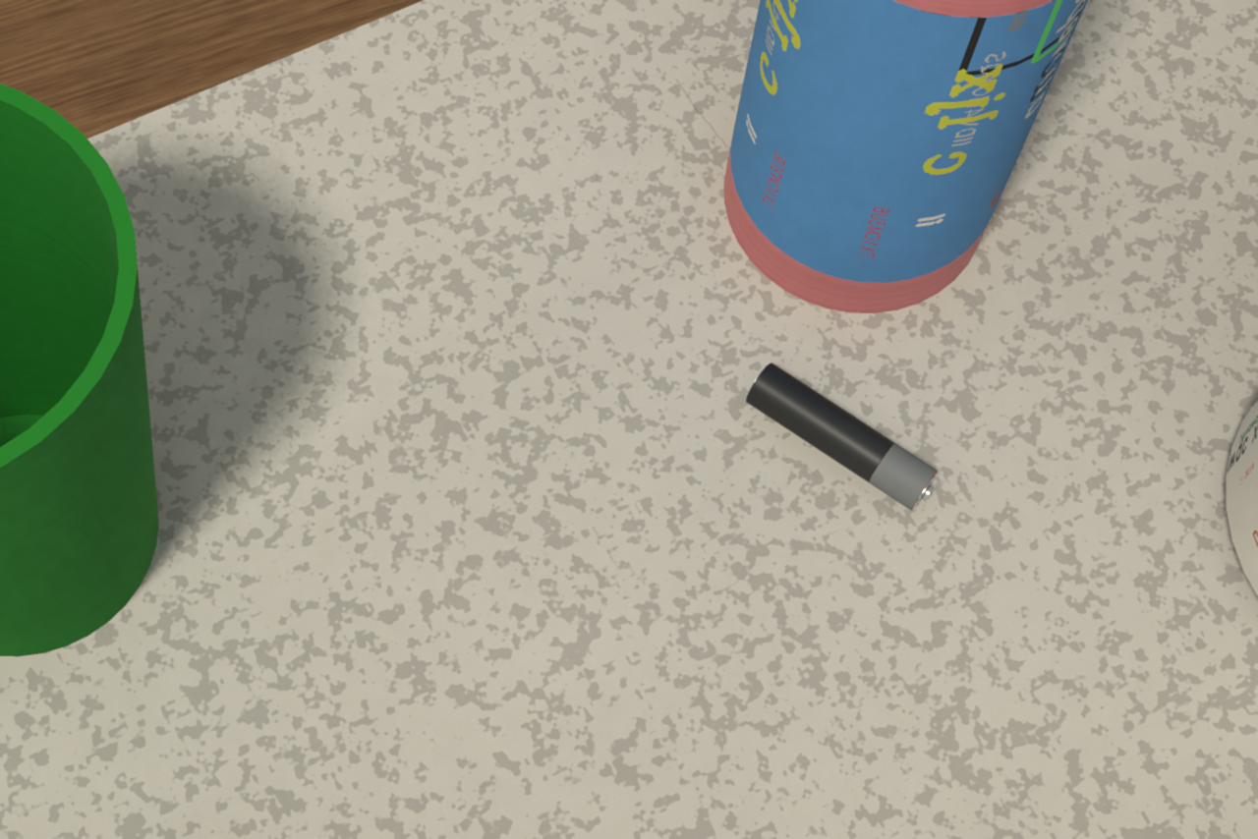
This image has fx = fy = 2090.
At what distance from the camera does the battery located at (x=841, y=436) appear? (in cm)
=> About 45.4 centimeters.
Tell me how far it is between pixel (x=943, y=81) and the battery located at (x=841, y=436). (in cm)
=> Looks like 9.2 centimeters.
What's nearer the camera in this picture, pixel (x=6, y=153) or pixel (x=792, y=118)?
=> Pixel (x=6, y=153) sits closer.
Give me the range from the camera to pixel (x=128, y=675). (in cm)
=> Pixel (x=128, y=675) sits about 43.2 centimeters away.
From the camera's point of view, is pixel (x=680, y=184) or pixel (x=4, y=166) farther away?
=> Pixel (x=680, y=184) is the more distant one.
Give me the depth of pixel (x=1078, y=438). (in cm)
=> 46.8 centimeters.
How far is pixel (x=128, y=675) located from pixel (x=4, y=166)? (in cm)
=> It comes to 11.5 centimeters.
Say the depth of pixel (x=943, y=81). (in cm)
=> The depth is 39.2 centimeters.
